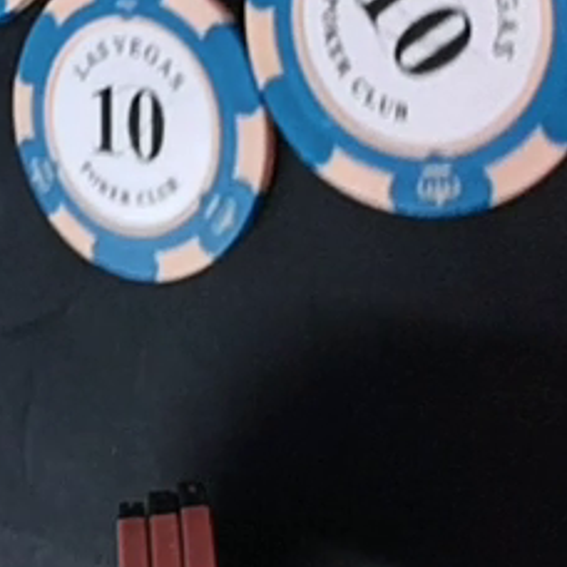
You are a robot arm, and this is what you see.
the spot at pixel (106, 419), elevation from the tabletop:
0mm
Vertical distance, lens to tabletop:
84mm
